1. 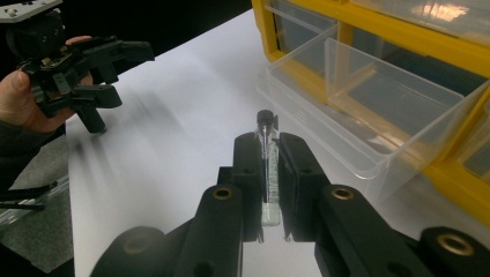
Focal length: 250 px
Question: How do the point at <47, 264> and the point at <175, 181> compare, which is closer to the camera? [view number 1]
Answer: Going with the point at <175, 181>.

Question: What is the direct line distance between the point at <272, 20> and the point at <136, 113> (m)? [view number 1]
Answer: That's roughly 0.237 meters.

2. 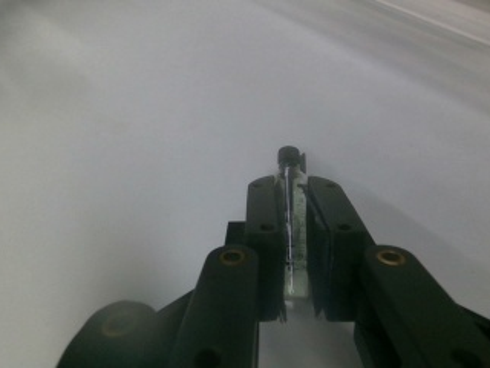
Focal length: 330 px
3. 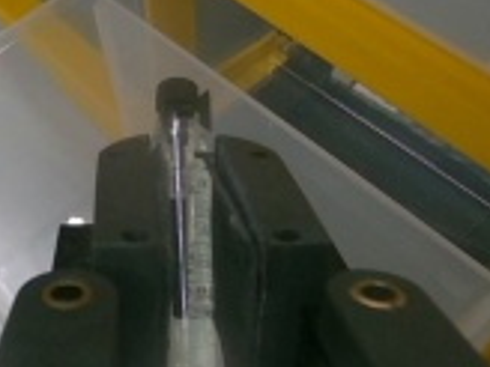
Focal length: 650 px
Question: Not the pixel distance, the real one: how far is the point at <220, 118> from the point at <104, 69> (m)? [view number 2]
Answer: ~0.089 meters

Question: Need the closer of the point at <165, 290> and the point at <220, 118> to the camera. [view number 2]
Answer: The point at <165, 290> is the nearer one.

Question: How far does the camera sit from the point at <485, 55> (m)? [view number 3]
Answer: About 0.119 meters from the camera.

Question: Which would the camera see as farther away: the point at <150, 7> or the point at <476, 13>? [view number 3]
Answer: The point at <150, 7>.

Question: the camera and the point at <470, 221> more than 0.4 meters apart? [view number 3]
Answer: No

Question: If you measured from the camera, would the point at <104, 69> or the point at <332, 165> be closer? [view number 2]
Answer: I'd say the point at <332, 165>.

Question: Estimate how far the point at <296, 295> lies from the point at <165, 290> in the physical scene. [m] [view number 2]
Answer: Approximately 0.056 meters.

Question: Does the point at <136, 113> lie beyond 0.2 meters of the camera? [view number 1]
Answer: Yes

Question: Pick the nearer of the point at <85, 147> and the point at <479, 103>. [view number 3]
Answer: The point at <479, 103> is nearer the lens.

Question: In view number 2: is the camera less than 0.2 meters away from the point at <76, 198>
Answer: Yes

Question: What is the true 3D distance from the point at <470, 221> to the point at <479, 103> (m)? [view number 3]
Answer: Roughly 0.122 meters in a straight line.

